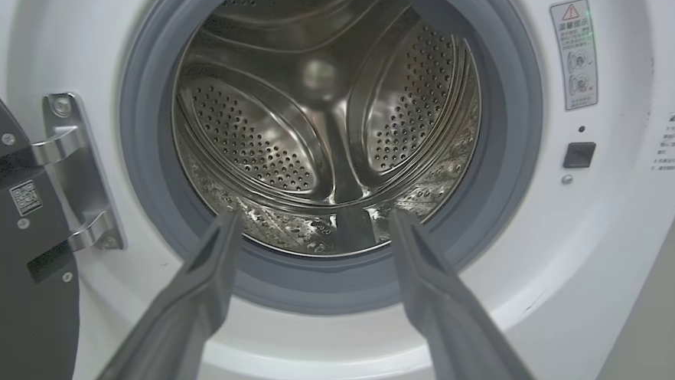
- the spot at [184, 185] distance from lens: 36.8 cm.
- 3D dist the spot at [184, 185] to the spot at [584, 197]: 37.1 cm.
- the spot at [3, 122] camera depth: 22.5 cm.
